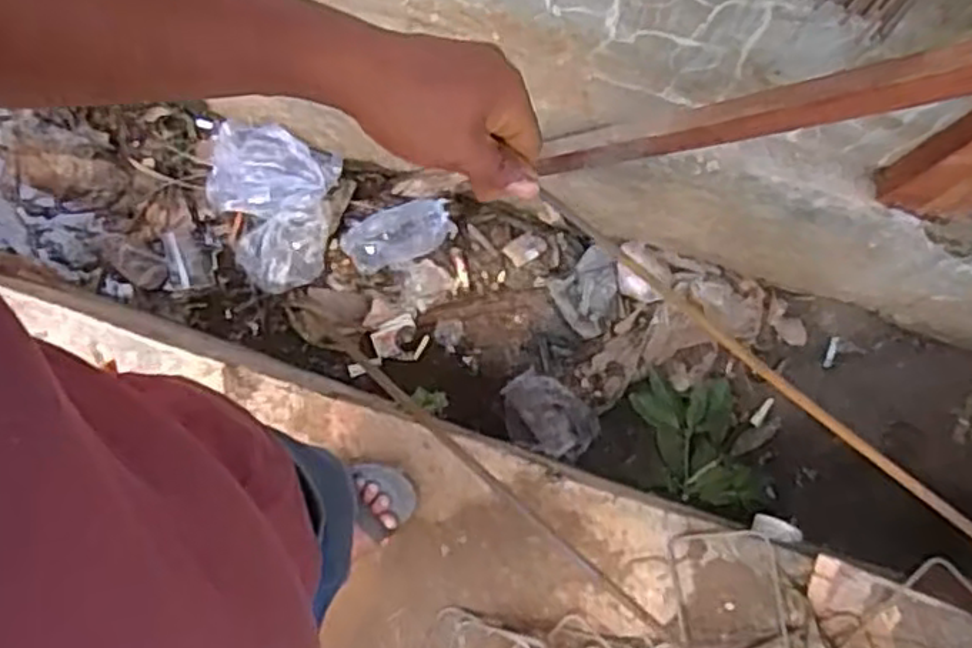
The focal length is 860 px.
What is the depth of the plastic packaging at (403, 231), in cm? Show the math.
Endpoints: (342, 251), (450, 219)
Actual size ≈ 24.3 cm
Size in the image = √((450 − 342)² + (251 − 219)²) = 113 px
Distance from the camera = focal length × actual size / size in the image = 860 × 24.3 / 113 = 184.9 cm
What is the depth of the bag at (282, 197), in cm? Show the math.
Endpoints: (272, 125), (272, 294)
Actual size ≈ 36.0 cm
Size in the image = 294 − 125 = 169 px
Distance from the camera = focal length × actual size / size in the image = 860 × 36.0 / 169 = 183.2 cm
